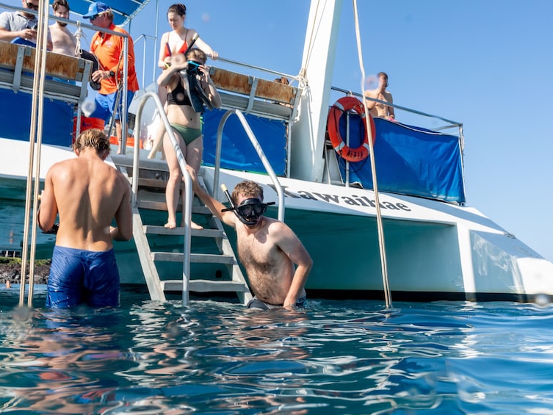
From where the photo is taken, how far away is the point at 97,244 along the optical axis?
4.02 metres

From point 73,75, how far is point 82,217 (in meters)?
3.06

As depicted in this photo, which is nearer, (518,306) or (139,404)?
(139,404)

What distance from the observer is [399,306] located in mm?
6914

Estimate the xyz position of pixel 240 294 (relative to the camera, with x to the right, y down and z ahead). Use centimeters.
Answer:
(-33, 81, 514)

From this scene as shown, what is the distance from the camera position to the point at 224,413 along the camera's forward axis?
1.82 meters

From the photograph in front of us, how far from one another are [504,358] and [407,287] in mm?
6102

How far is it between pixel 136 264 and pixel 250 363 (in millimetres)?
10301

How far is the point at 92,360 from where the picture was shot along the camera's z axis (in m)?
2.56

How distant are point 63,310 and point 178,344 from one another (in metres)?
1.34

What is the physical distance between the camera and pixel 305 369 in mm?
2467

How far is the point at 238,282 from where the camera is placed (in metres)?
5.08

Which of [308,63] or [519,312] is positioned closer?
[519,312]

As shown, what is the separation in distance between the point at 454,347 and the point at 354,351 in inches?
26.7

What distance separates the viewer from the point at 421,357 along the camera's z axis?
2851mm

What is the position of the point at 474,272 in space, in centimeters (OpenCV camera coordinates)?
(286, 95, 807)

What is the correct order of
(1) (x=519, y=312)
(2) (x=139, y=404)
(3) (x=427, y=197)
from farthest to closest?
(3) (x=427, y=197)
(1) (x=519, y=312)
(2) (x=139, y=404)

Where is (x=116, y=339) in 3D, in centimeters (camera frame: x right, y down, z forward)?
(-92, 76, 317)

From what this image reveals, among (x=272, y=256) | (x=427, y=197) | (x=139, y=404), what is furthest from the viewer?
(x=427, y=197)

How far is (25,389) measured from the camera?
2.05 m

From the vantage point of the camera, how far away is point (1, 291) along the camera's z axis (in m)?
12.1

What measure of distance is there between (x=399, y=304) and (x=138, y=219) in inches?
156

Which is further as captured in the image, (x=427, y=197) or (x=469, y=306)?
(x=427, y=197)
